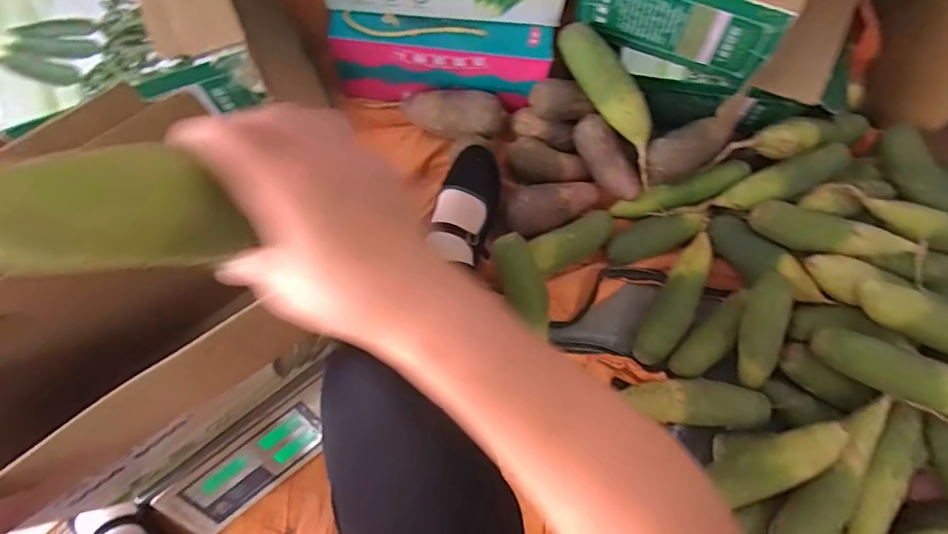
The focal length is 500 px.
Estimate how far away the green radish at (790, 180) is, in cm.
73.2
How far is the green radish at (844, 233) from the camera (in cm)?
67.6
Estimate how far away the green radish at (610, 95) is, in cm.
72.8
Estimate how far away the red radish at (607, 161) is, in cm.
75.4
